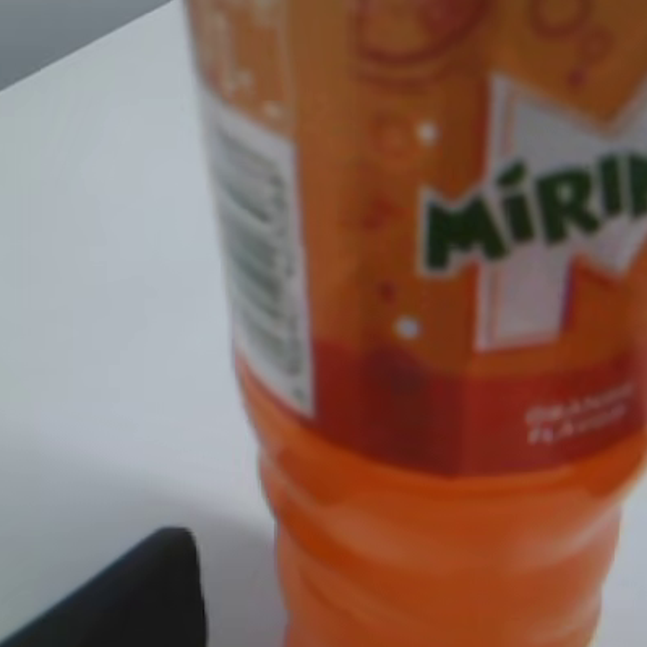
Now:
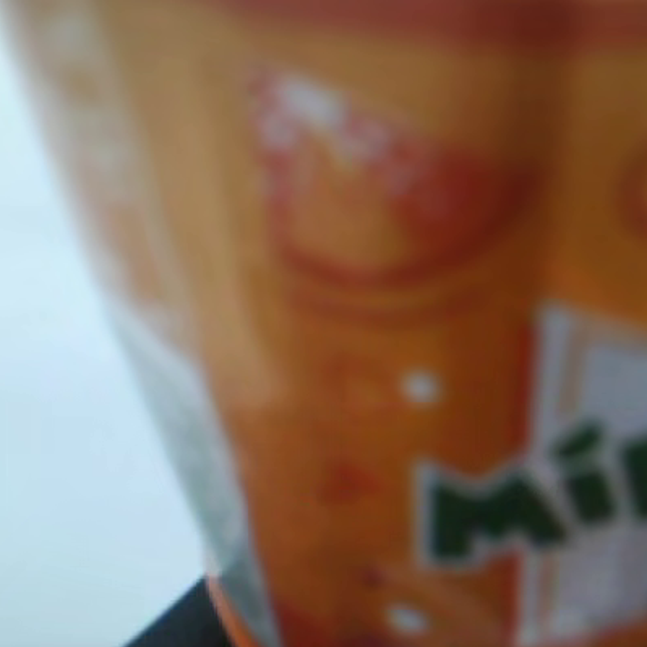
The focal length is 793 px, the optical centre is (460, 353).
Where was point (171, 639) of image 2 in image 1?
on the gripper
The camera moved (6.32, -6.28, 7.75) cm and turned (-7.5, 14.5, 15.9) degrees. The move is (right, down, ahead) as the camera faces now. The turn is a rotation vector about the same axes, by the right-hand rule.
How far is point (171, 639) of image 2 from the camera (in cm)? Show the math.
Match in image 1: it moves with the camera, so can't triangulate
Depth ≈ 8.5 cm
